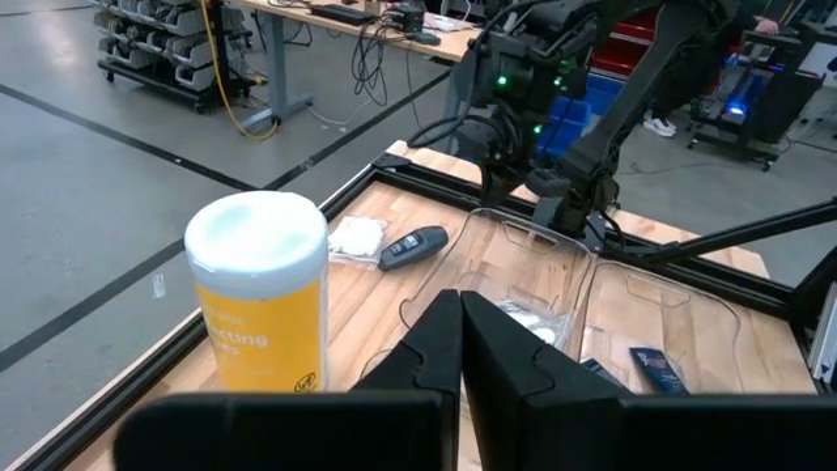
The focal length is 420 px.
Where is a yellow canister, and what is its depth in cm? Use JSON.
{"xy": [256, 234], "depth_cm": 32.3}
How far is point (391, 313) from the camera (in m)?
0.559
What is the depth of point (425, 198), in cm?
79.0
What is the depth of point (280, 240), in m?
0.322
